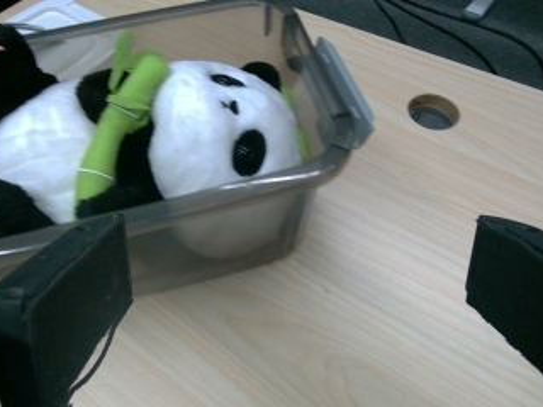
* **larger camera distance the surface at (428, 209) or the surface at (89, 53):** The surface at (428, 209).
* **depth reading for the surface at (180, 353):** 25.4 cm.
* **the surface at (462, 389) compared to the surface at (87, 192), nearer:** The surface at (87, 192).
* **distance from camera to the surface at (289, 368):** 24.8 cm.
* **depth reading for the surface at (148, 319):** 26.7 cm.
